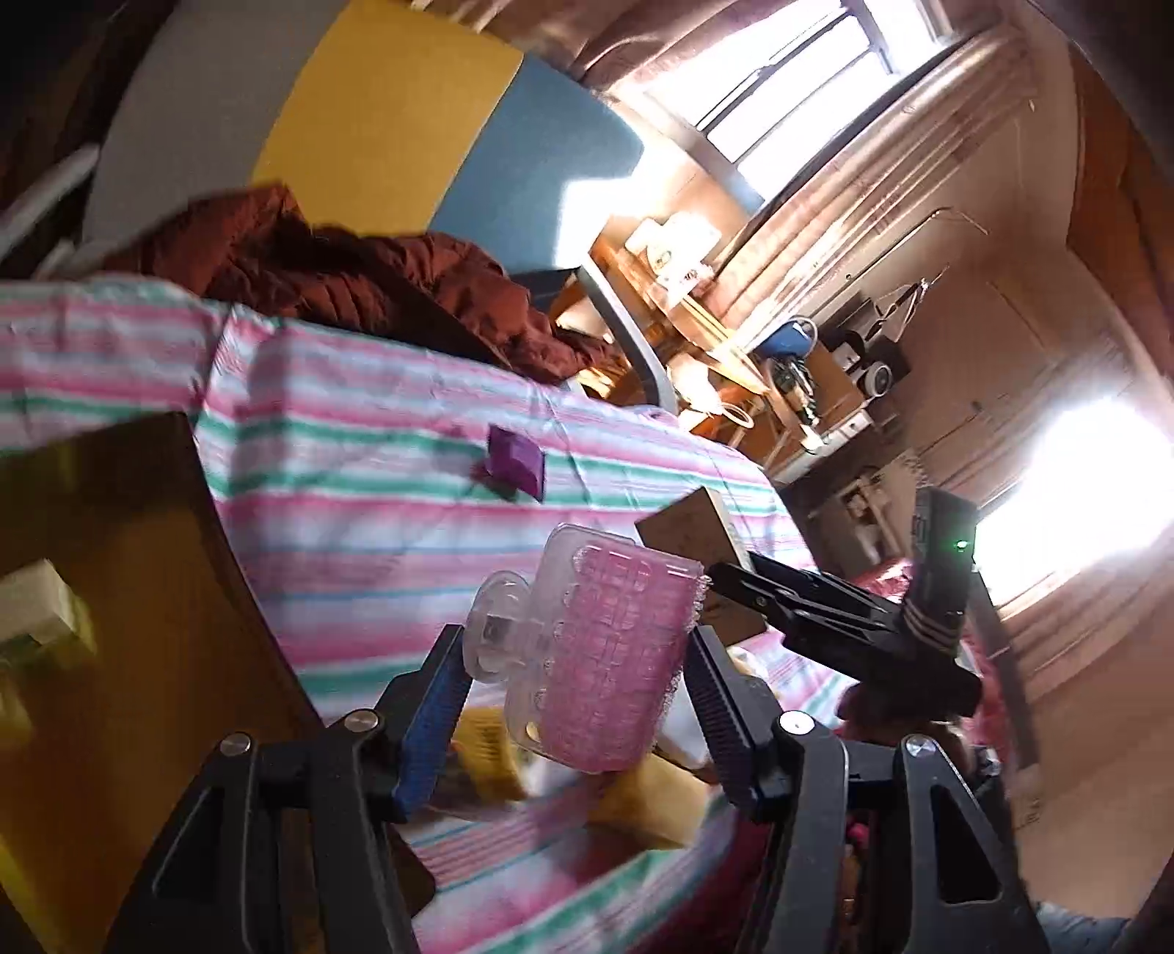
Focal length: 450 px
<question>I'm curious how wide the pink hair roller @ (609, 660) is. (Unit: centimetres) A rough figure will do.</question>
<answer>6</answer>
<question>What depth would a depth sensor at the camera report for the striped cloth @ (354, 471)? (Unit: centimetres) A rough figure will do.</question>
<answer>29</answer>
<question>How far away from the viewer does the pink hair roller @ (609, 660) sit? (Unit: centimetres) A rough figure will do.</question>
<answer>11</answer>
